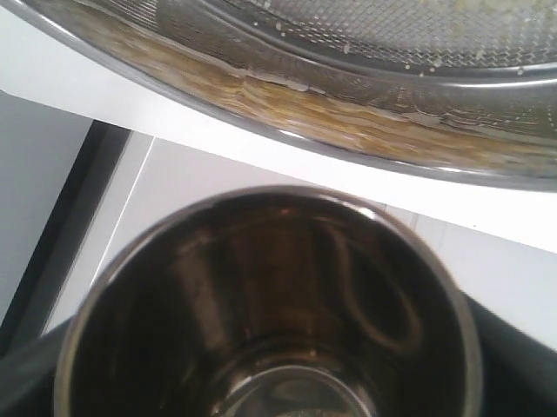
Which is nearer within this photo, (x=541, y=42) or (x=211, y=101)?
(x=541, y=42)

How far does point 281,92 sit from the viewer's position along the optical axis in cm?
17.9

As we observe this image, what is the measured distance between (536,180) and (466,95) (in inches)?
1.61

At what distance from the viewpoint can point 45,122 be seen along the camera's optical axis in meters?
0.837

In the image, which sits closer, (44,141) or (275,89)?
(275,89)

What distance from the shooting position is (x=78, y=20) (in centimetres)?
13.9

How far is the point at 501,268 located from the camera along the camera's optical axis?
0.798 meters

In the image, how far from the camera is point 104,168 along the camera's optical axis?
1.016 m

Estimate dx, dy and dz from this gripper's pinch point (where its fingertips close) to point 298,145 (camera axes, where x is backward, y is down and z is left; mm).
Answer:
(-60, -50, -7)

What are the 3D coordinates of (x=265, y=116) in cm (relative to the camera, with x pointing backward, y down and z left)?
(-17.7, -3.0, 0.5)

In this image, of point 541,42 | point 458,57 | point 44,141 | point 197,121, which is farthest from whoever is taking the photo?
point 44,141

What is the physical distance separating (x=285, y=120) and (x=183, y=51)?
0.048 metres

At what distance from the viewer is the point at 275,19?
171 mm

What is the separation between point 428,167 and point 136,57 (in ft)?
0.380

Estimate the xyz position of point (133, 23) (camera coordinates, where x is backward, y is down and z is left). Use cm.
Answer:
(-15.3, -5.9, 5.1)

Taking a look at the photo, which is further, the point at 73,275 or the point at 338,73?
the point at 73,275

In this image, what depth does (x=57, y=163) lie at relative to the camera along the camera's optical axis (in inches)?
35.39

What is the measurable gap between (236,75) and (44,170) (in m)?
0.832

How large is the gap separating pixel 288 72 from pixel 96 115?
373 millimetres

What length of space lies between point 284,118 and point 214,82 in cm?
3.2

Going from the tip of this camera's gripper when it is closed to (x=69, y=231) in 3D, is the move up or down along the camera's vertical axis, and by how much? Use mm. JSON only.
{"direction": "down", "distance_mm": 66}

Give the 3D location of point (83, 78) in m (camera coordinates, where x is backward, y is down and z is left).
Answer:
(-0.374, -0.096, 0.168)

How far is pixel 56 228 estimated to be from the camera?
951mm

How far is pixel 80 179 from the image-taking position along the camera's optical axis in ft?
3.206

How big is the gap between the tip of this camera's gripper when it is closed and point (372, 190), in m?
0.307

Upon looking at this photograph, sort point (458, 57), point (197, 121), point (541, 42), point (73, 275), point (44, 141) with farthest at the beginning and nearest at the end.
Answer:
1. point (73, 275)
2. point (44, 141)
3. point (197, 121)
4. point (458, 57)
5. point (541, 42)

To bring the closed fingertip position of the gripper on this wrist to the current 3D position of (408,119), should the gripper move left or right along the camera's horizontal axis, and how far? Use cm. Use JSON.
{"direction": "right", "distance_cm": 5.1}
